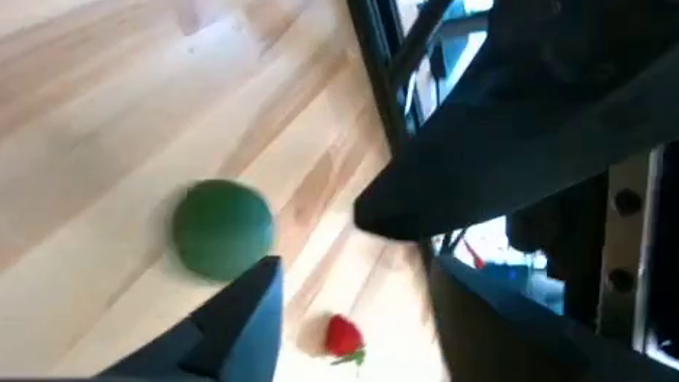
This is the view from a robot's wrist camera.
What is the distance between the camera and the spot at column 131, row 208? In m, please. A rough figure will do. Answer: 0.24
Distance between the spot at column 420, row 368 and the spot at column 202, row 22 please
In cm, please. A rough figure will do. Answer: 48
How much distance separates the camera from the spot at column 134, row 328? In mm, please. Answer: 236
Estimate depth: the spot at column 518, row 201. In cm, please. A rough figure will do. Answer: 7
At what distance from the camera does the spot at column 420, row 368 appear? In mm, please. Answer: 590
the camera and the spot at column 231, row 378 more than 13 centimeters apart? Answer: no
